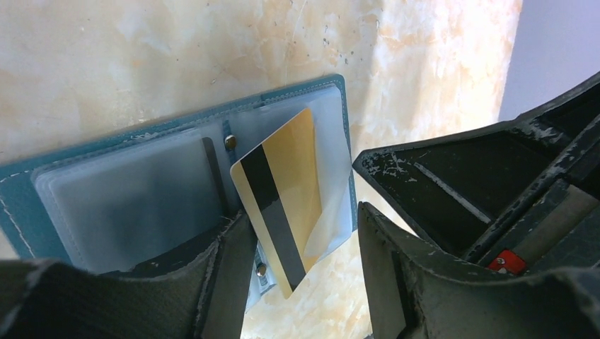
How much distance separates the camera from pixel x=460, y=234 (centimeters)? Round it. Return JSON.
Answer: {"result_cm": 13}
How much distance separates the camera from pixel x=466, y=41 (centimeters)? Round it. Return JSON.
Answer: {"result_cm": 30}
How much distance separates the camera from pixel x=127, y=188 (centimeters)? Round it. Return JSON.
Answer: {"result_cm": 11}
How much distance separates the camera from pixel x=128, y=30 (centimeters)? Round it. Return JSON.
Answer: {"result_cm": 10}
How much distance separates the camera from pixel x=511, y=227 (centimeters)? Round it. Return JSON.
Answer: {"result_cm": 11}
